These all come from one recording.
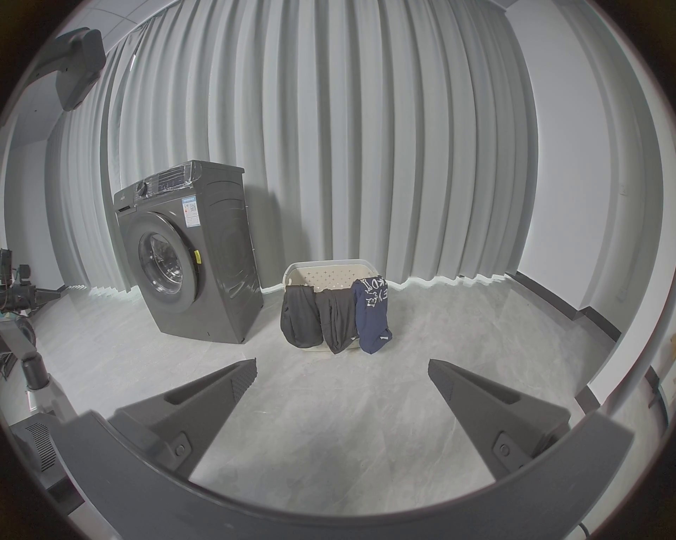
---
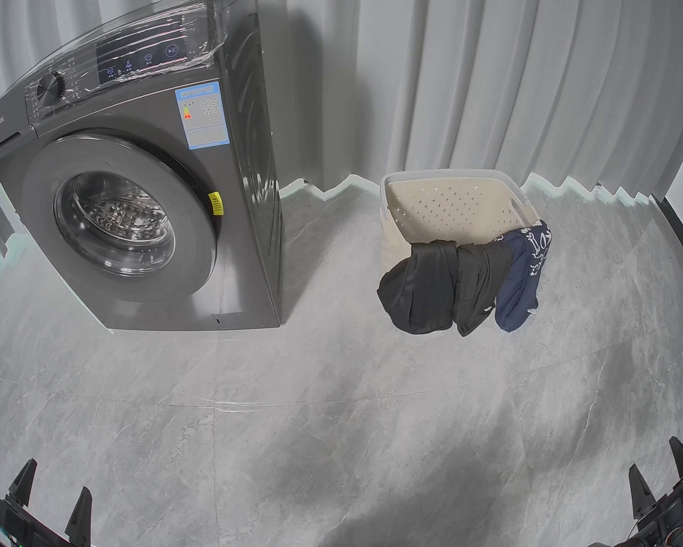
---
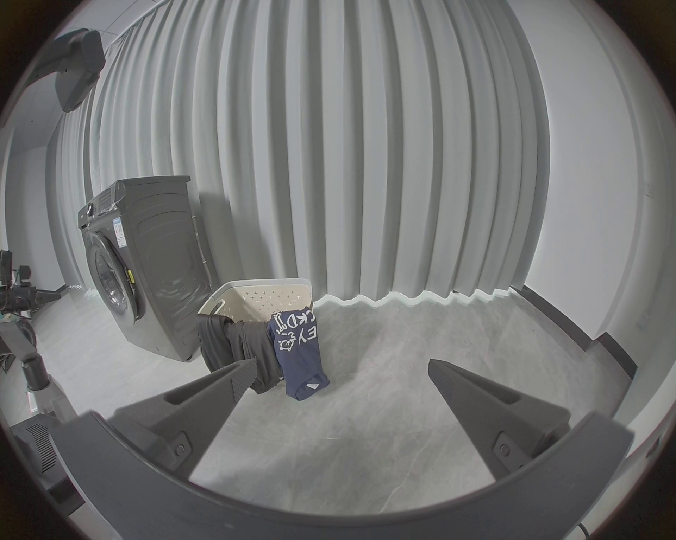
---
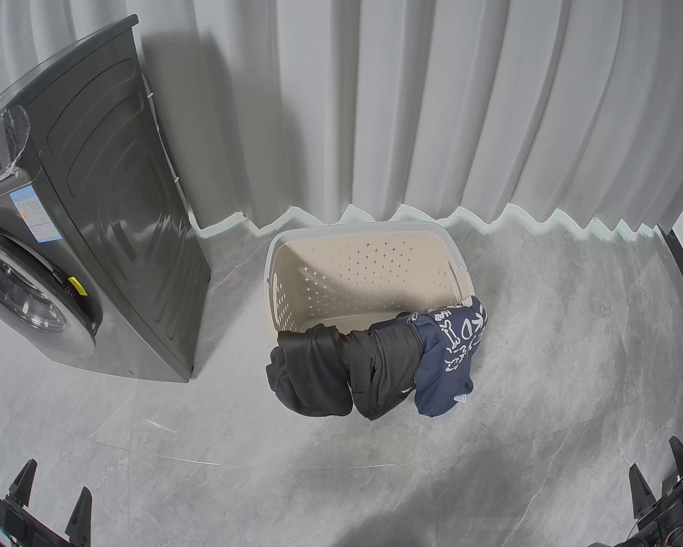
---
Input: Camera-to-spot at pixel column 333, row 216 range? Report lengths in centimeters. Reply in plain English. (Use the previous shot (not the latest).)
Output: That's 95.9 cm.
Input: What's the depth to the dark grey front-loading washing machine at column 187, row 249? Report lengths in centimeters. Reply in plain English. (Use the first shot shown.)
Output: Estimated at 56.9 cm.
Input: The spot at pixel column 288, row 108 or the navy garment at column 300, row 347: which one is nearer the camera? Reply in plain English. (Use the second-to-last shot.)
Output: The navy garment at column 300, row 347 is closest.
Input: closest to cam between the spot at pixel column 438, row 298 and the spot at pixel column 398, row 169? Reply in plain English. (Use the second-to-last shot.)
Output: The spot at pixel column 398, row 169 is the nearer one.
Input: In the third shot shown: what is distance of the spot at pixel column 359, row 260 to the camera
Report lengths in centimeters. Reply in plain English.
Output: 107.7 cm from the camera.
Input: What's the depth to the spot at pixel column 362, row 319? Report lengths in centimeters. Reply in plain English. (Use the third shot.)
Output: Maybe 101.0 cm.
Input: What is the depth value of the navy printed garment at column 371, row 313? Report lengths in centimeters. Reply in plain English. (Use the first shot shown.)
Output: Roughly 64.1 cm.
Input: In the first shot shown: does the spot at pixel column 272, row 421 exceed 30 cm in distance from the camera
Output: yes
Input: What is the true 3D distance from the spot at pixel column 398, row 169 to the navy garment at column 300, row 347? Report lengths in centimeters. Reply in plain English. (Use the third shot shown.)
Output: Roughly 93.1 cm.
